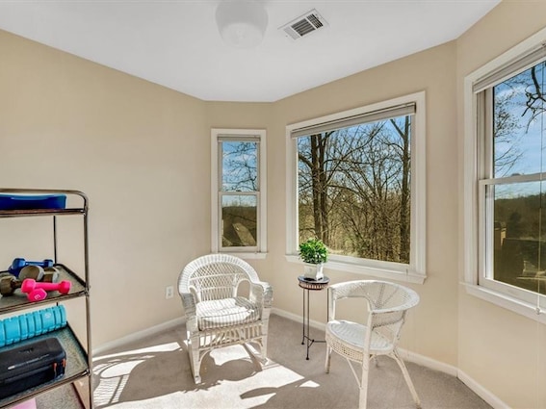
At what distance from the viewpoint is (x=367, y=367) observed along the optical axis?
1658mm

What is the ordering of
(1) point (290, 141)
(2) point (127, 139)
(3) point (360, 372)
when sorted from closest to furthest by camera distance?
(3) point (360, 372) < (2) point (127, 139) < (1) point (290, 141)

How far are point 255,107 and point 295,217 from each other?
4.43ft

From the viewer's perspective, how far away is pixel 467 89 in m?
1.96

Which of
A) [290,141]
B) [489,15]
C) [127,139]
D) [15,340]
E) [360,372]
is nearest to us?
[15,340]

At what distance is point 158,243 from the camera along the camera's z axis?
2747 mm

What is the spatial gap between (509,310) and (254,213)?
2335mm

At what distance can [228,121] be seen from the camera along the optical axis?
124 inches

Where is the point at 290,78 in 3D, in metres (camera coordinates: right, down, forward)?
(0.16, -1.20, 2.64)

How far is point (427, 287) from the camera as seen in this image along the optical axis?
220cm

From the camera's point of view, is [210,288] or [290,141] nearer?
[210,288]

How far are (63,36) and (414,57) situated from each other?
263cm

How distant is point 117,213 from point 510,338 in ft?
9.84

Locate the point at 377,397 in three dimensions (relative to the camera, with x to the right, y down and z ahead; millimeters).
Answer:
(688, 1283, 1843)

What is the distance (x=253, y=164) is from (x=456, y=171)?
6.55 feet

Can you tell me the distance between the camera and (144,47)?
209cm

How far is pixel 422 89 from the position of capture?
7.21 feet

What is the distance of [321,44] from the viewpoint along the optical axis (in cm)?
209

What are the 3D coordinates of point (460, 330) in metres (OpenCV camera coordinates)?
(1.37, 0.92, 2.04)

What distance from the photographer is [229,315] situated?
6.92 feet

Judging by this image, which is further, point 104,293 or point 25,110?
point 104,293

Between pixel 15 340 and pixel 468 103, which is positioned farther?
pixel 468 103

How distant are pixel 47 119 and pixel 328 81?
241 cm
